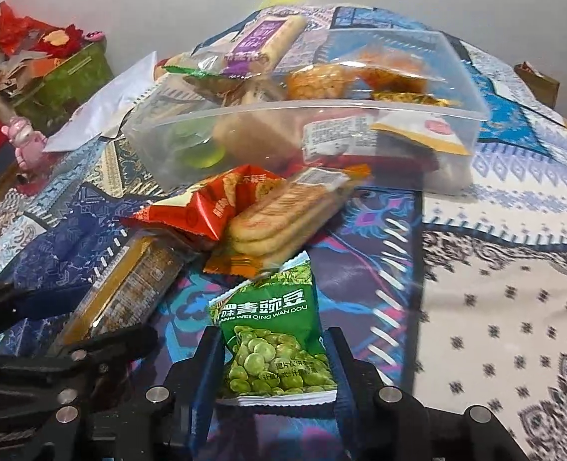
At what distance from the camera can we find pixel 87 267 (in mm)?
210

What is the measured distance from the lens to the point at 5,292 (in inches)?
5.23

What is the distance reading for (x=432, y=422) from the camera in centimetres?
6.2

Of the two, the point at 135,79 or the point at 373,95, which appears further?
the point at 135,79

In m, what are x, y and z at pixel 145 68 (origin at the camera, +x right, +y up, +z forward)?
(-0.404, 0.503, 0.774)

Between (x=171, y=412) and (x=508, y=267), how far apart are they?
0.573 feet

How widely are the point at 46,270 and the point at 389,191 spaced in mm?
280

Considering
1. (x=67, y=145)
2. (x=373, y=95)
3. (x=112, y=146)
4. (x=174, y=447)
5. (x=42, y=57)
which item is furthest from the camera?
(x=42, y=57)

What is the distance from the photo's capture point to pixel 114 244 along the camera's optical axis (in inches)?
8.51

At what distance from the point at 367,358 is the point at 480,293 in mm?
67

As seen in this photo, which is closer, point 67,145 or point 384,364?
point 384,364

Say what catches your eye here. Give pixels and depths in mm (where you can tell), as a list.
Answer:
- green pea packet (275, 331): 111 mm
- green box (65, 76): 1064 mm
- clear biscuit pack (284, 216)

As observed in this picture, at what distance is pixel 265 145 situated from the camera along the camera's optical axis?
204 millimetres

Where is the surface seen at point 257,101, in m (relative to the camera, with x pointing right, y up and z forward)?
(-0.018, 0.094, 0.210)

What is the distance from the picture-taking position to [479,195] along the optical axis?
18.9 cm

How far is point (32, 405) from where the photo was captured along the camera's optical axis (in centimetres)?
6.5

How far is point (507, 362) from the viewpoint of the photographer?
10.7 cm

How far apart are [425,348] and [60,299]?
20.9 cm
